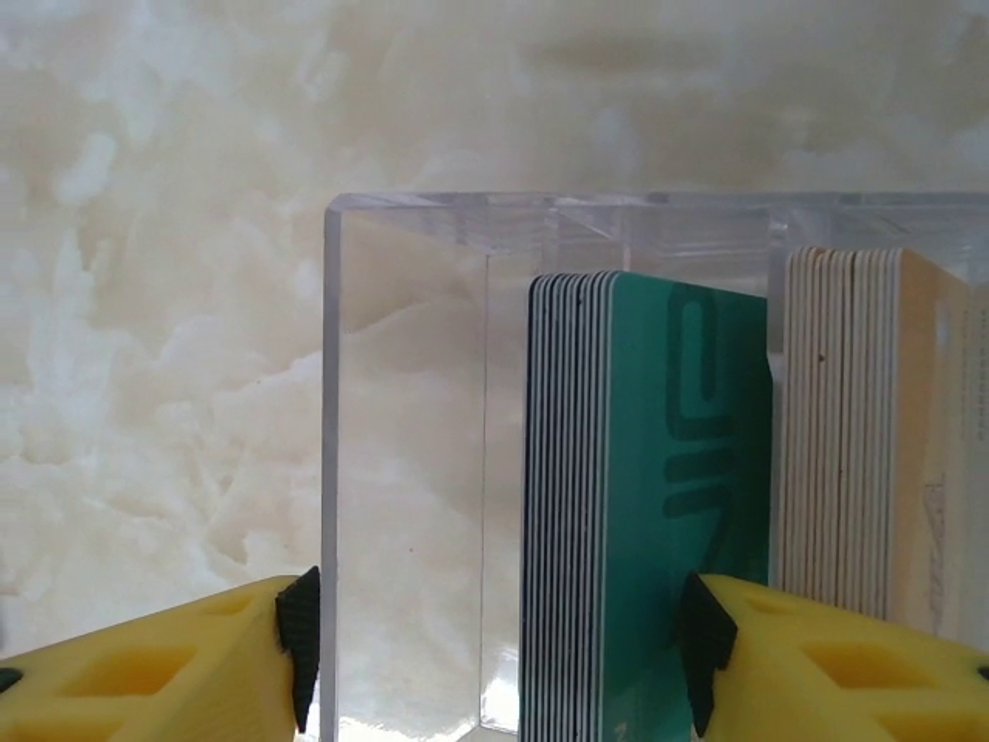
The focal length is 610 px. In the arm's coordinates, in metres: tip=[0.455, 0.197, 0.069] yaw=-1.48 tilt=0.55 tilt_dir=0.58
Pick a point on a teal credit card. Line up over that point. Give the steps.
Teal credit card: pixel (651, 401)
Going straight down, the gripper lands at: (561, 528)
Error right in the picture ≈ 0.023 m
Error up in the picture ≈ 0.031 m
Picture right, in the arm's axes = (cos(yaw), sin(yaw)) = (cos(-1.48), sin(-1.48)) = (0.091, -0.996)
Picture up, in the arm's axes = (-sin(yaw), cos(yaw)) = (0.996, 0.091)
Move = error right * picture right + error up * picture up = 0.023 * (0.091, -0.996) + 0.031 * (0.996, 0.091) = (0.033, -0.020) m
New position = tip + move = (0.455, 0.197) + (0.033, -0.020) = (0.488, 0.177) m
Length of the move = sqrt(0.033^2 + (-0.020)^2) = 0.039 m
Lined up to begin with (within 0.02 m)? 0.039 >= 0.02, so no
